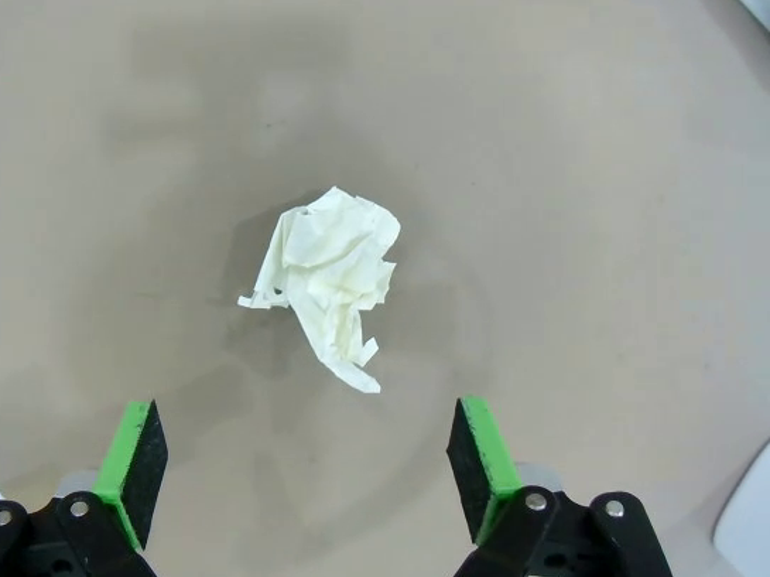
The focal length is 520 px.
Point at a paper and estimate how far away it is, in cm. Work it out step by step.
Pixel: (325, 269)
Edge pixels: (309, 344), (379, 205)
Apparent size = sqrt((379 - 309)^2 + (344 - 205)^2) = 156 px
Actual size: about 5.6 cm
Distance from the camera = focal length * actual size / apparent size = 520 * 5.6 / 156 = 18.7 cm
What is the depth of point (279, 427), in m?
0.220
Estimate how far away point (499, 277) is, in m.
0.215
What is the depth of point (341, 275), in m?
0.186
